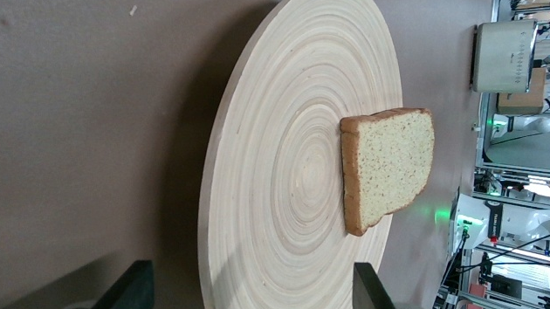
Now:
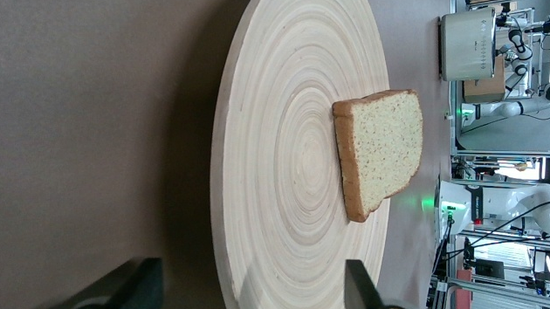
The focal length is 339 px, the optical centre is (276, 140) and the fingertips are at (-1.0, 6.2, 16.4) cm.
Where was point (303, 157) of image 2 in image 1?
[304, 171]
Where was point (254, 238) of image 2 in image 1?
[242, 249]
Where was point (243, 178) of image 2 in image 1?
[235, 194]
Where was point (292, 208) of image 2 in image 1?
[287, 219]
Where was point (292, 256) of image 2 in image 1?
[283, 264]
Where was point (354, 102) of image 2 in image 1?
[362, 120]
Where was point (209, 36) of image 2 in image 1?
[218, 56]
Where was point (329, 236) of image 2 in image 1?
[324, 247]
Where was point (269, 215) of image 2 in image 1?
[261, 226]
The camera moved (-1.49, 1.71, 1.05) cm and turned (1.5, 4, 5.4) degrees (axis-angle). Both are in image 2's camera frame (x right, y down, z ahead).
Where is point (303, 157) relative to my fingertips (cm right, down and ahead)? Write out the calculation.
Same point in image 1: (304, 171)
Lens distortion: small
Corrected for the turn = (304, 171) rotated by (-1.5, -4, -5.4) degrees = (284, 178)
Disparity in y = 178 - 157 = 21 px
Pixels from centre = 178 - 140 = 38 px
Depth = (focal length * move down - pixels from centre * move ahead) / disparity = (339 * 1.71 - 38 * 1.05) / 21 = (579.69 - 39.9) / 21 = 539.79 / 21 = 25.7 cm
Right of the camera = (x - centre x) * depth / focal length = (303 - 276) * 25.7 / 339 = 2.0 cm
Down from the camera = (y - centre y) * depth / focal length = (157 - 140) * 25.7 / 339 = 1.3 cm
Offset = (right, down, depth) - fingertips = (2.0, 1.3, 25.7) - (-1.0, 6.2, 16.4) = (3.0, -4.9, 9.3) cm
Between the fingers? no
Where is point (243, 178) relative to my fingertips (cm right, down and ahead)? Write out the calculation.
Same point in image 1: (235, 194)
Lens distortion: small
Corrected for the turn = (235, 194) rotated by (-1.5, -4, -5.4) degrees = (216, 209)
Disparity in y = 209 - 178 = 31 px
Pixels from centre = 209 - 140 = 69 px
Depth = (focal length * move down - pixels from centre * move ahead) / disparity = (339 * 1.71 - 69 * 1.05) / 31 = (579.69 - 72.45) / 31 = 507.24 / 31 = 16.4 cm
Right of the camera = (x - centre x) * depth / focal length = (243 - 276) * 16.4 / 339 = -1.6 cm
Down from the camera = (y - centre y) * depth / focal length = (178 - 140) * 16.4 / 339 = 1.8 cm
Offset = (right, down, depth) - fingertips = (-1.6, 1.8, 16.4) - (-1.0, 6.2, 16.4) = (-0.6, -4.4, 0.0) cm
Between the fingers? no
